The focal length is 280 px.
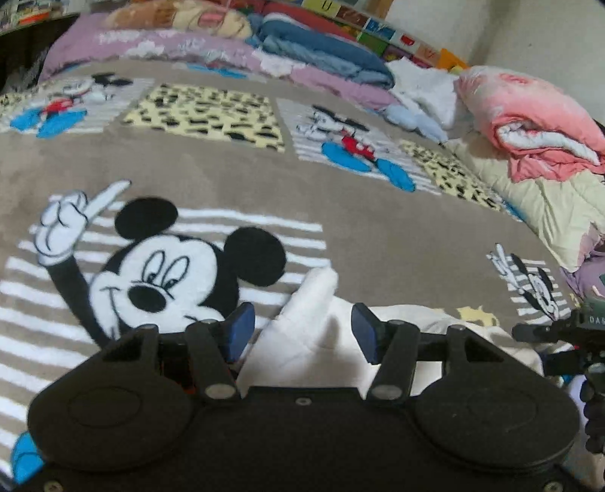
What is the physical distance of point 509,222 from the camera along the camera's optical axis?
1.898ft

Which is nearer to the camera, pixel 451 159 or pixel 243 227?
pixel 243 227

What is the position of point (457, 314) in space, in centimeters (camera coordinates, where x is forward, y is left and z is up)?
(27.3, -17.0, -7.8)

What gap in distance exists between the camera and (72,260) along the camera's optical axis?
16.9 centimetres

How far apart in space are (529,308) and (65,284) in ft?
1.90

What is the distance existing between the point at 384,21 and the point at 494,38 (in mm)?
819

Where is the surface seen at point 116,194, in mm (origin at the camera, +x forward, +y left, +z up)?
(236, 190, 49)

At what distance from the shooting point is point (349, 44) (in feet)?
2.91

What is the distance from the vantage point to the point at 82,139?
0.924ft

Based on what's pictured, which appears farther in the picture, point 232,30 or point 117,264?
point 232,30

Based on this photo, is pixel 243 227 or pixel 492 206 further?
pixel 492 206

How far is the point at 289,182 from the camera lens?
345 mm

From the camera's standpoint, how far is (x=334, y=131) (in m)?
0.56

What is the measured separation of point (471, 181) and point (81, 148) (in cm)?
88.0

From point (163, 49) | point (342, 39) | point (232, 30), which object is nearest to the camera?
point (163, 49)

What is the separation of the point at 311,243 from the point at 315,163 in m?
0.18

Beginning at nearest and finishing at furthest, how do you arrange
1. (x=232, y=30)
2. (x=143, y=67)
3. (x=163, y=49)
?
(x=143, y=67) < (x=163, y=49) < (x=232, y=30)

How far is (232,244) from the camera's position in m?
0.24

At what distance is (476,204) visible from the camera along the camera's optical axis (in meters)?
0.56

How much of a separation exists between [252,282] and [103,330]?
11.9 cm

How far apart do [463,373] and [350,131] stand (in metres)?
0.62

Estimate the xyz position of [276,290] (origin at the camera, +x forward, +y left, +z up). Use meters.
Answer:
(0.218, 0.022, -0.036)

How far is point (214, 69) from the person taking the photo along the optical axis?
2.351 ft
